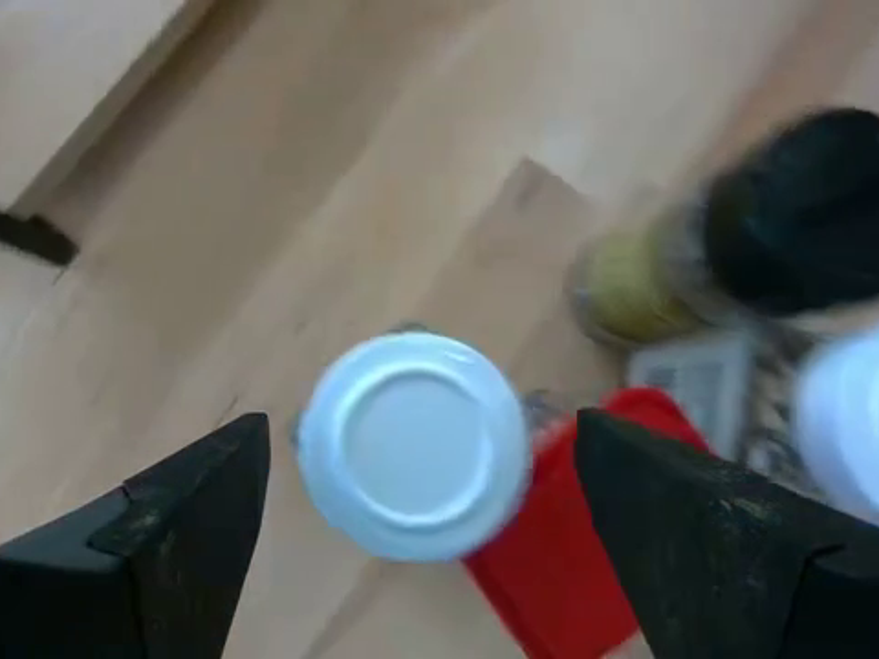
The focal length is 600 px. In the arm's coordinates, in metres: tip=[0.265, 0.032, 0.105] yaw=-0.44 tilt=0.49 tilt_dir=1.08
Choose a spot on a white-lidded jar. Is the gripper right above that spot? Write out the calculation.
White-lidded jar: at (411, 445)
Going straight down, the gripper lands at: (411, 436)
Gap right in the picture ≈ 0.000 m
Gap up in the picture ≈ -0.001 m
Picture right, in the arm's axes = (cos(yaw), sin(yaw)) = (cos(-0.44), sin(-0.44)) = (0.905, -0.426)
Picture up, in the arm's axes = (-sin(yaw), cos(yaw)) = (0.426, 0.905)
Move = gap right × picture right + gap up × picture up = 0.000 × (0.905, -0.426) + (-0.001) × (0.426, 0.905) = (0.000, -0.001) m
Target = tip + move = (0.265, 0.032) + (0.000, -0.001) = (0.265, 0.031) m
Length of the move = √(0.000² + (-0.001)²) = 0.001 m
Lined up (within 0.02 m)? 0.001 < 0.02, so yes
